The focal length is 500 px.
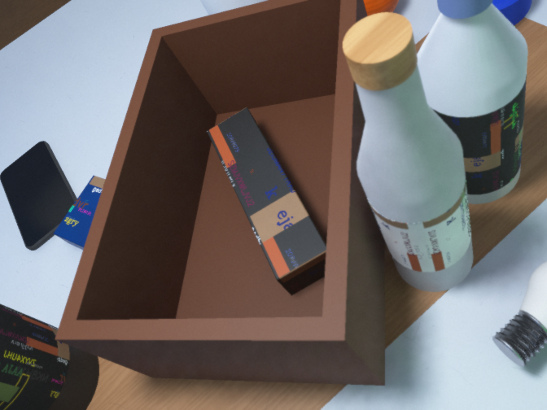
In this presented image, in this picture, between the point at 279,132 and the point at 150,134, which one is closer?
the point at 150,134

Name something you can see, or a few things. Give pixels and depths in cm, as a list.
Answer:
- box (270, 202): 43.5 cm
- phone (37, 194): 60.7 cm
- bottle (409, 158): 25.7 cm

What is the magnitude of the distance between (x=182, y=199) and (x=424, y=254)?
24.5 centimetres

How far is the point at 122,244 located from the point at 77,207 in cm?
17.5

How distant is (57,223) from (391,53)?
47.1 centimetres

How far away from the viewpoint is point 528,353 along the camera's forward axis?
12.56 inches

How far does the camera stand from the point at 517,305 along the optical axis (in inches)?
14.18

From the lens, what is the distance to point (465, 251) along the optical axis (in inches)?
13.78

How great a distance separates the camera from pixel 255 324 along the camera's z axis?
0.294m

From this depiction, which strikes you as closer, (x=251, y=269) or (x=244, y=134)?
(x=251, y=269)

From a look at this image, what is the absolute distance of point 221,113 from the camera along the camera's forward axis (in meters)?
0.567

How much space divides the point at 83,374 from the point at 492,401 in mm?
329

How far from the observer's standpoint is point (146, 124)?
441 millimetres

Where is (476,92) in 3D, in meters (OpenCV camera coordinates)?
(0.122, -0.068, 0.301)

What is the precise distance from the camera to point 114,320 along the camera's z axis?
0.332 metres

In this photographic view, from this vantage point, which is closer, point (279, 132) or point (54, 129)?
point (279, 132)

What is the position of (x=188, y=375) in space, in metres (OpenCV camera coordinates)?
(-0.069, 0.138, 0.410)

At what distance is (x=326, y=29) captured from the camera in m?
0.449
